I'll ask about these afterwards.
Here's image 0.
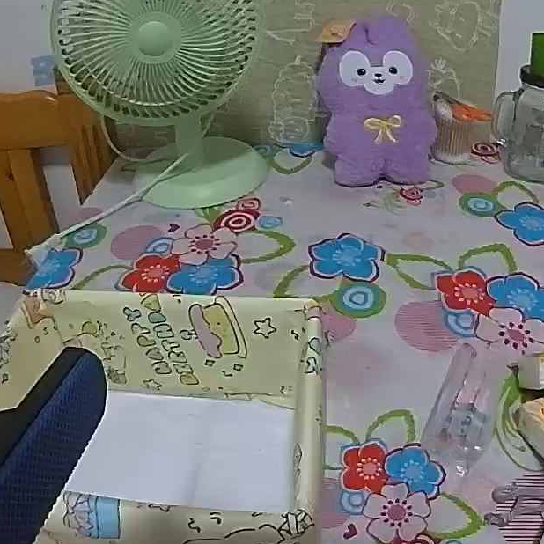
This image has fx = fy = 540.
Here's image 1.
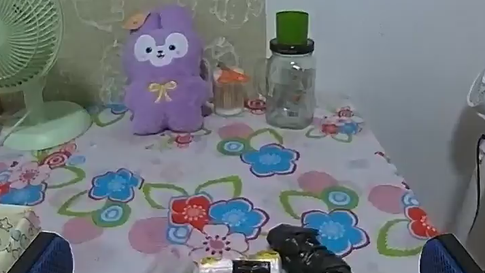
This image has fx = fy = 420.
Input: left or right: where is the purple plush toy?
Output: left
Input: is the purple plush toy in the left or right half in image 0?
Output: right
